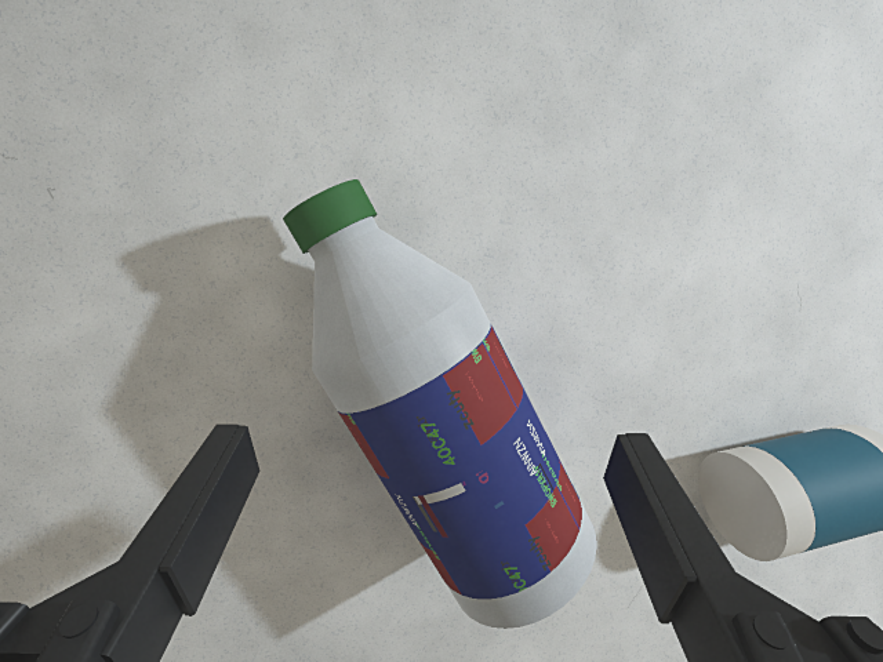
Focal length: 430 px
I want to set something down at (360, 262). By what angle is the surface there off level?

32 degrees

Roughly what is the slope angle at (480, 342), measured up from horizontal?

45 degrees

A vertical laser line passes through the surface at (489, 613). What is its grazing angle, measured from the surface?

50 degrees

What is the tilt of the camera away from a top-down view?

14 degrees

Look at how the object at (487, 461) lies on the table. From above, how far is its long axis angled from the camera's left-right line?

62 degrees

